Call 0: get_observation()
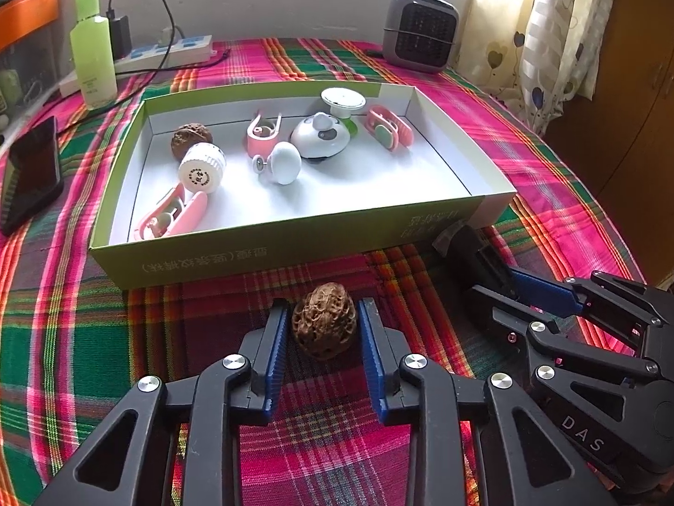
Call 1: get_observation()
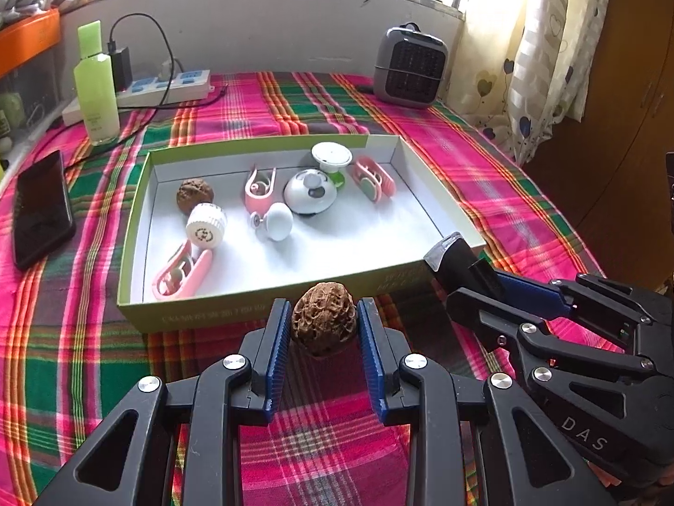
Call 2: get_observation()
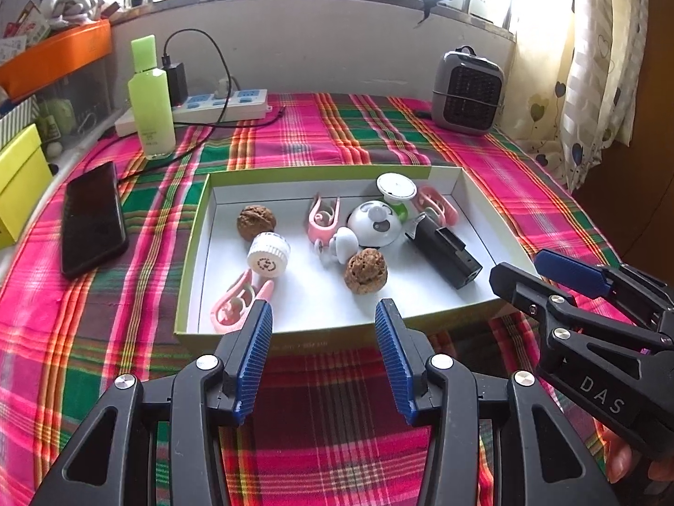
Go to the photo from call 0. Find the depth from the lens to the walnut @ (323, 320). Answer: Roughly 10.1 cm from the viewpoint.
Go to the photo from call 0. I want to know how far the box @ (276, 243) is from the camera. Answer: Approximately 12.4 cm.
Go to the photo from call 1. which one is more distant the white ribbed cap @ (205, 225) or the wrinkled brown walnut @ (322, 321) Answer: It would be the white ribbed cap.
